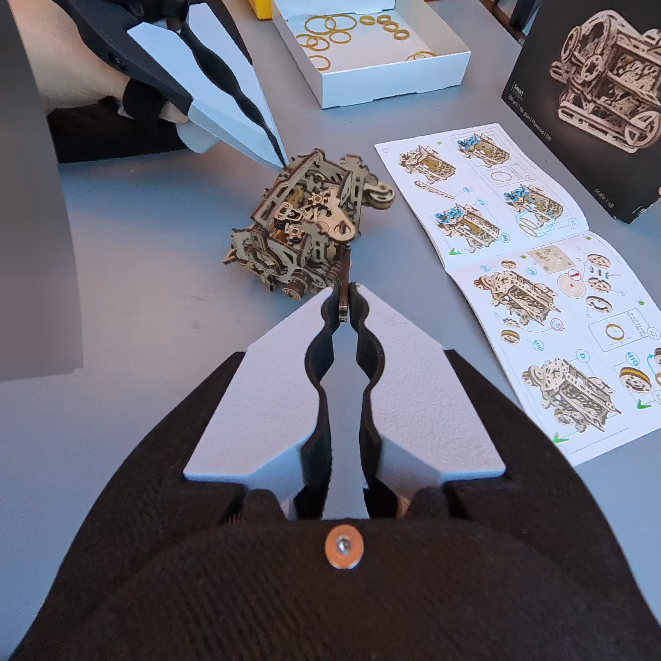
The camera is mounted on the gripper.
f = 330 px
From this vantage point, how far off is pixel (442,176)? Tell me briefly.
11.7 inches, roughly.
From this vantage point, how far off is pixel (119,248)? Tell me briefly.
10.2 inches, roughly.
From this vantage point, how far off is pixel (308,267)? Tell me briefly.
7.8 inches, roughly.
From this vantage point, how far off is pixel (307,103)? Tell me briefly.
13.3 inches, roughly.
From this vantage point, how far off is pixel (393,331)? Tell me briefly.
4.0 inches, roughly.
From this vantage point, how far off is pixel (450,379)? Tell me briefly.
3.3 inches, roughly.
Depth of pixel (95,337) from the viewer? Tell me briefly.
That's 9.1 inches.
